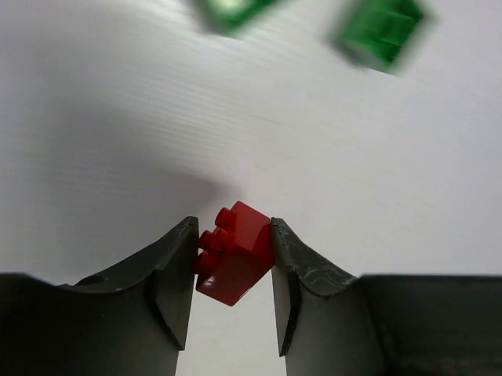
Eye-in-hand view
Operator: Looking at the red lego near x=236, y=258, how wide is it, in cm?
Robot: The physical width of the red lego near x=236, y=258 comes out to 3.2 centimeters.
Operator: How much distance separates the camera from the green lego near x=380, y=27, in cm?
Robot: The green lego near x=380, y=27 has a depth from the camera of 15.2 centimeters.
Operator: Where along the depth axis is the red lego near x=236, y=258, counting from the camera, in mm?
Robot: The z-distance from the camera to the red lego near x=236, y=258 is 128 millimeters.
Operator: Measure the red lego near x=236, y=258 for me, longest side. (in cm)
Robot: Physically, the red lego near x=236, y=258 is about 4.5 centimeters in length.
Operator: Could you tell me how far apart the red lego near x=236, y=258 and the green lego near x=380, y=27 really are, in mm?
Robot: The straight-line distance between the red lego near x=236, y=258 and the green lego near x=380, y=27 is 133 millimeters.
